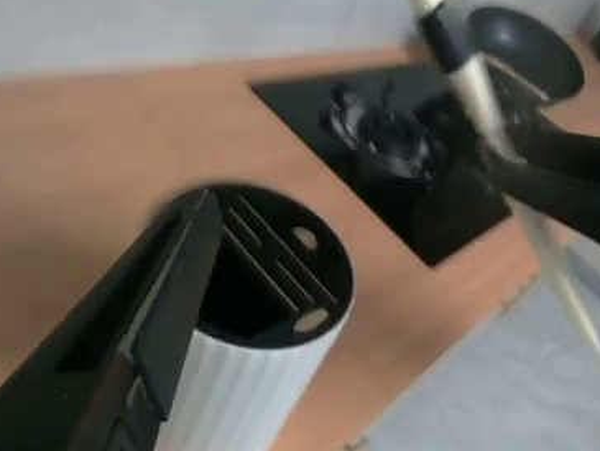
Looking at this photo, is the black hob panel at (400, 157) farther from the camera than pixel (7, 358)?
Yes
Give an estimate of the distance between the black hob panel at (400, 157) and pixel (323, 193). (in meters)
About 0.135 meters apart.
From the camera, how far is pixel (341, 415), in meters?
Pixel (341, 415) sits about 0.517 meters away.
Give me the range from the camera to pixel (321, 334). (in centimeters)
31.8 centimeters or so.
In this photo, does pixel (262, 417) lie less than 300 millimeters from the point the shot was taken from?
No
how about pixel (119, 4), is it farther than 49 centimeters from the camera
Yes
